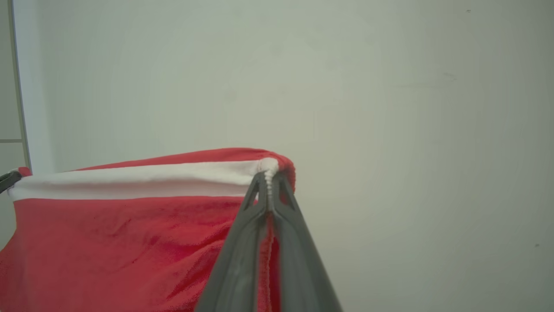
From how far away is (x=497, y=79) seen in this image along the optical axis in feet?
1.04

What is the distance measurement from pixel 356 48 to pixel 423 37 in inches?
4.18

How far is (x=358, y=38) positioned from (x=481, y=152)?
0.28 metres

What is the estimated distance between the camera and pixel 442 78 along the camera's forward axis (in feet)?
1.10

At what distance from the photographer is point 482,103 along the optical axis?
0.33 m

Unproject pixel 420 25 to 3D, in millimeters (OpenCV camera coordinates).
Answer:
(237, -243, 340)

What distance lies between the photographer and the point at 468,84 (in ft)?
1.07

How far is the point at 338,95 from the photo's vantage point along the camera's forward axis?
1.260 ft

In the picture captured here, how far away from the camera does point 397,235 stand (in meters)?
0.38

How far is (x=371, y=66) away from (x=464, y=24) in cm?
15.3

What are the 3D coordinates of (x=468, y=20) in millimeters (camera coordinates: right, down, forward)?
(309, -246, 322)

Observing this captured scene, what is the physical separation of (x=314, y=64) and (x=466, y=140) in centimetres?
28.6

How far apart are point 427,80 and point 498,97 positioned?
111 millimetres

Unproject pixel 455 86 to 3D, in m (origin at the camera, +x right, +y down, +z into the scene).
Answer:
(0.287, -0.138, 0.331)

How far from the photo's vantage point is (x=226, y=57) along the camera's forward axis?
43.8cm

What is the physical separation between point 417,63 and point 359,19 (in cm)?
12.6

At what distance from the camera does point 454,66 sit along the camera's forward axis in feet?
1.08

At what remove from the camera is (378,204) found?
0.39 metres
